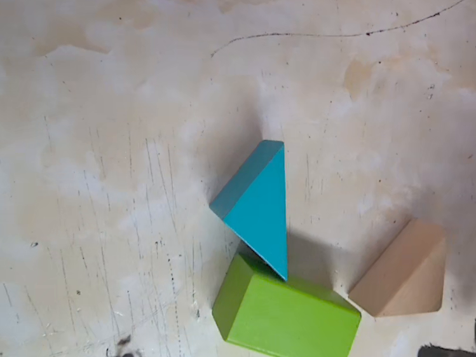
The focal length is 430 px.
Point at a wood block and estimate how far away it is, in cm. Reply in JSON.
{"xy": [400, 286], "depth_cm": 21.3}
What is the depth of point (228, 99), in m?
0.202
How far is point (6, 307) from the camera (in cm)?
17.2
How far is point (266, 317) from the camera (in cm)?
18.3
